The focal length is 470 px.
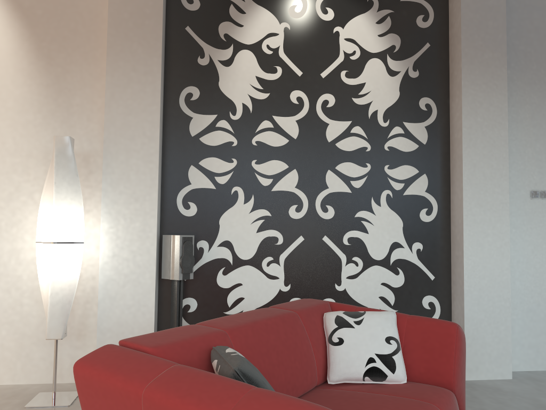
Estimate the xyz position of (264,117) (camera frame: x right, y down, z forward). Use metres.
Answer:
(-0.07, -0.71, 3.83)

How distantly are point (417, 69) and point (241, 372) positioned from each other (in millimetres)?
3336

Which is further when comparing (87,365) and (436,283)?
(436,283)

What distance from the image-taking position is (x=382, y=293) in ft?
12.7

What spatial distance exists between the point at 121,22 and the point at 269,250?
2.07 m

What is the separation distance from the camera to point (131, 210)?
136 inches

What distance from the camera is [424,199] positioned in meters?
3.97

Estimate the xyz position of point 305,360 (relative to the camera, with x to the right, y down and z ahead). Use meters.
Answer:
(0.16, 0.76, 2.33)

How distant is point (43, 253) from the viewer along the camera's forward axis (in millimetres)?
3142

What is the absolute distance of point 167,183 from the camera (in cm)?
371

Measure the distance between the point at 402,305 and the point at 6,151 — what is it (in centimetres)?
333

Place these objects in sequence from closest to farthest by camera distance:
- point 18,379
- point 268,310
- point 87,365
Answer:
point 87,365, point 268,310, point 18,379

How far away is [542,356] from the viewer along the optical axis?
4.03 metres

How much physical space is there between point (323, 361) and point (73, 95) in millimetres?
2728

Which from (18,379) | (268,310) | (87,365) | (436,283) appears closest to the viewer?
(87,365)

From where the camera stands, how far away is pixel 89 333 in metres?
3.57

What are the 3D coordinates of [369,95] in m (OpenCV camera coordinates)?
(0.81, -0.92, 3.96)

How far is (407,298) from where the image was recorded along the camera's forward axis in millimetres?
3903

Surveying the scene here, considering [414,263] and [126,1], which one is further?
[414,263]

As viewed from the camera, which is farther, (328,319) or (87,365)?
(328,319)

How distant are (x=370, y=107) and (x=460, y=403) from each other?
239cm

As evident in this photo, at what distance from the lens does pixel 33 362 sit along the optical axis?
351 cm

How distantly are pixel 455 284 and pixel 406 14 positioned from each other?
2316 mm
